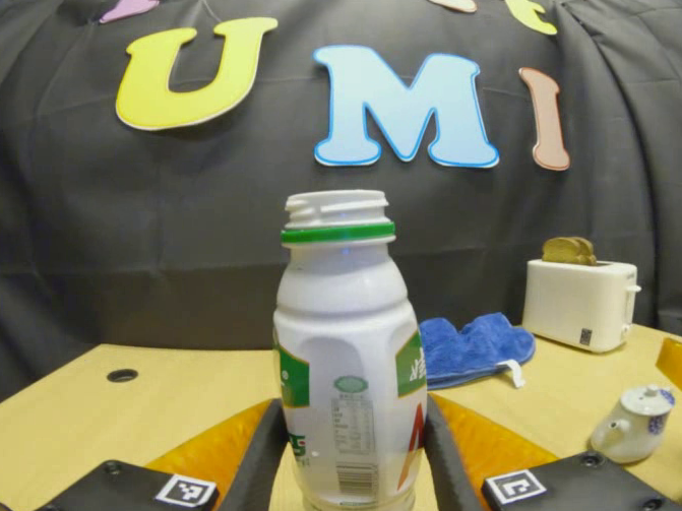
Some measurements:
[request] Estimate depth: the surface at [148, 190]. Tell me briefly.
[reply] Around 22 in.
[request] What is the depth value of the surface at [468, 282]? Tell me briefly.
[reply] About 24 in.
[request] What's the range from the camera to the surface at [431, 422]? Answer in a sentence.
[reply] It's roughly 4 in from the lens.
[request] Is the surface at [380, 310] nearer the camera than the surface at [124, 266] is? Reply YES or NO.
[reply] YES
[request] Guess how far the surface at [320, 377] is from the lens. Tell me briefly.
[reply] Maybe 4 in.
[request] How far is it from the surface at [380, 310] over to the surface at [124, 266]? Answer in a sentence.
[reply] The distance is about 25 in.
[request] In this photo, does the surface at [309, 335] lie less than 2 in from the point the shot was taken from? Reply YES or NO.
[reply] NO
